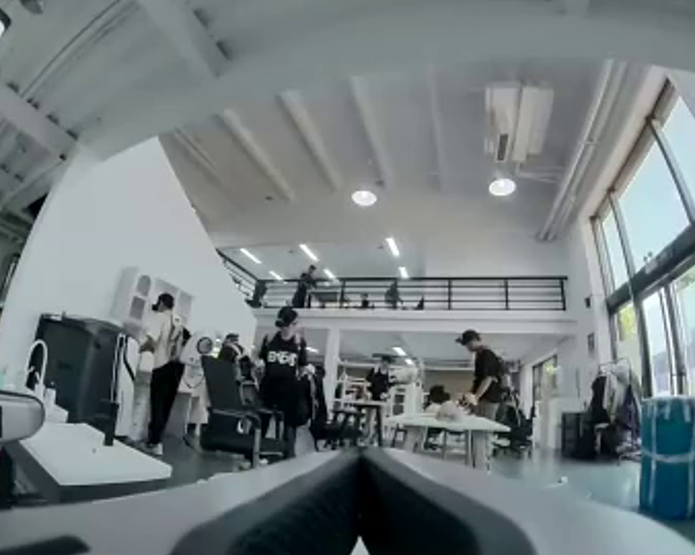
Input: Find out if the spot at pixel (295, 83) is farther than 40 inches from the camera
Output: Yes
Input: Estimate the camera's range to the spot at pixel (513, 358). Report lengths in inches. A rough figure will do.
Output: 273 inches
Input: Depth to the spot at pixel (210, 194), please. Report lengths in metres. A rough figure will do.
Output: 7.90 metres
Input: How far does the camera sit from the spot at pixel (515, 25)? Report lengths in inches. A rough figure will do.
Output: 43 inches
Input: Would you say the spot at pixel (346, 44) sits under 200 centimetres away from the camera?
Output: Yes
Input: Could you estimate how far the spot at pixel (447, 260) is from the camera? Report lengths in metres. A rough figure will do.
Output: 6.85 metres
